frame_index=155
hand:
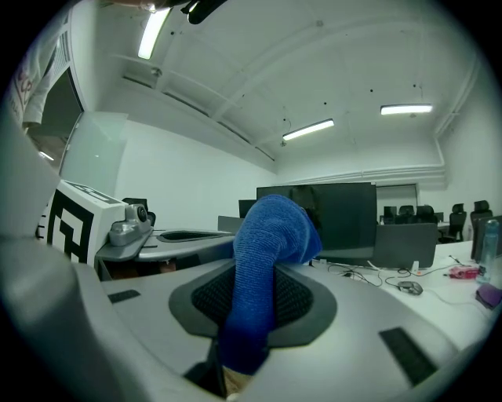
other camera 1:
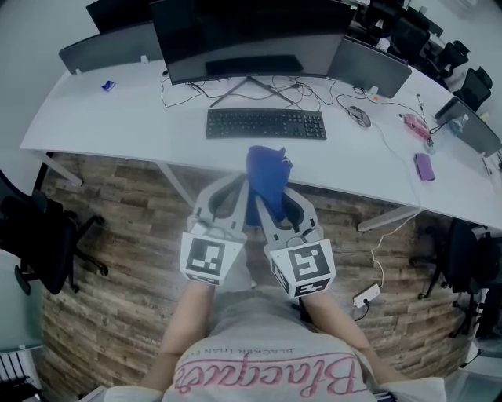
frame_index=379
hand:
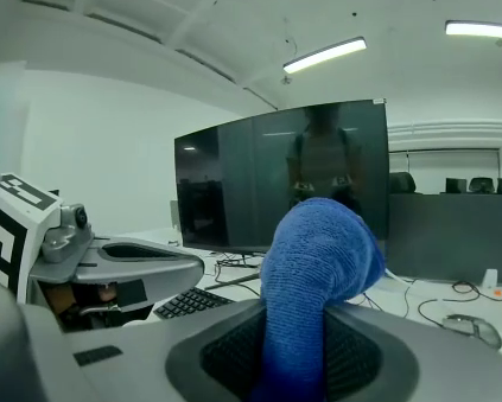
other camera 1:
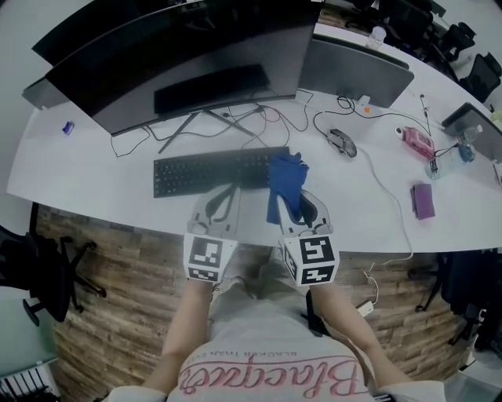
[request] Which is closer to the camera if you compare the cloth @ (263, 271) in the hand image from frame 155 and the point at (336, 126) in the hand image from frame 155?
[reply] The cloth @ (263, 271) in the hand image from frame 155.
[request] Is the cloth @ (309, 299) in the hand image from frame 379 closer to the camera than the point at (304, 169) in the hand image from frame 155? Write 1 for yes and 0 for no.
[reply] 1
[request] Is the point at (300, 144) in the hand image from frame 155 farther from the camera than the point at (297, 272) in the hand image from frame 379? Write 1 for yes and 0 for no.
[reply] 1
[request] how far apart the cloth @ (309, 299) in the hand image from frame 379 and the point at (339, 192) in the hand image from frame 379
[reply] 0.32m.
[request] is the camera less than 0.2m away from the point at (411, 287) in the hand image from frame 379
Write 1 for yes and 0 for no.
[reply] 0
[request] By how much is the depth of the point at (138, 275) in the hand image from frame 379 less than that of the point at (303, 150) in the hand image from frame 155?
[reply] 3.36m.
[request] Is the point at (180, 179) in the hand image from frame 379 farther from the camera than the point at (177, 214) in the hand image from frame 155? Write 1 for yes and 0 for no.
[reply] 0
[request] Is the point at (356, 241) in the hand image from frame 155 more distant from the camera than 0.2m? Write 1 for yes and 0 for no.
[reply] 1
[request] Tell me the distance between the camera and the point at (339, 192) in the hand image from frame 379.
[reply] 0.35m.
